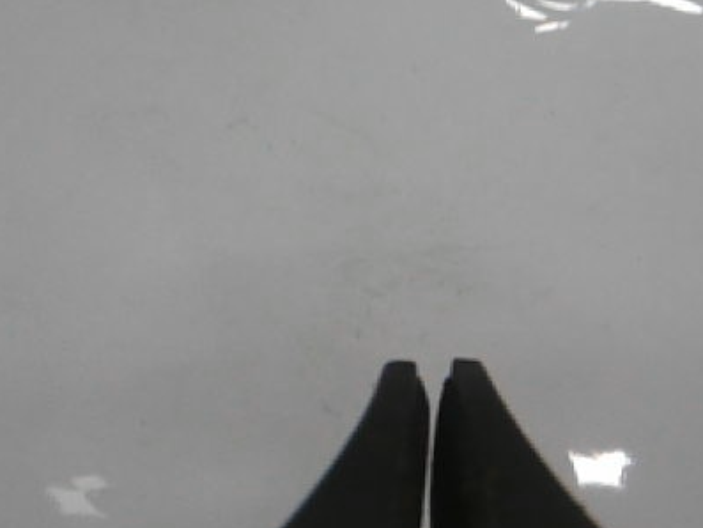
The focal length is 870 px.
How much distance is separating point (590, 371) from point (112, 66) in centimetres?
13.1

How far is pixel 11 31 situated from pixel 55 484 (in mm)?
106

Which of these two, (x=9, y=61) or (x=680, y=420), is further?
(x=9, y=61)

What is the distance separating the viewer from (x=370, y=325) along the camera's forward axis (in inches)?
7.63

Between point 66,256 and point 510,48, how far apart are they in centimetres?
11.2

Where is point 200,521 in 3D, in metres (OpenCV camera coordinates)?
(-0.031, 0.054, 0.195)

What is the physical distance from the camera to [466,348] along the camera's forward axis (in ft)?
0.622

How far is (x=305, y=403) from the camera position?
0.194m

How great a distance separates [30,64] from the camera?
21.5cm

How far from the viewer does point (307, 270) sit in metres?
0.198

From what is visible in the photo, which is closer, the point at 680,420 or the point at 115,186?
the point at 680,420

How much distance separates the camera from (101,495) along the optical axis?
0.656 ft

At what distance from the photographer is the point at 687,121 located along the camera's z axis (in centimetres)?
18.5

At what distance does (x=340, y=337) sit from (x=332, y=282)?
0.012 meters

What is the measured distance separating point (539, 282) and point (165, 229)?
0.085 metres

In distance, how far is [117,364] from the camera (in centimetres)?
20.3

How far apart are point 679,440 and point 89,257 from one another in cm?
13.5

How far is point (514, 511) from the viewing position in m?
0.080

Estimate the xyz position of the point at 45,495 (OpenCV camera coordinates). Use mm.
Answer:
(-65, 49, 202)

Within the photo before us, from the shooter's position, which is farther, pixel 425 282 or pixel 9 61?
pixel 9 61

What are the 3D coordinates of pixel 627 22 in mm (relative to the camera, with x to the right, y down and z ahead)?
(63, -55, 190)
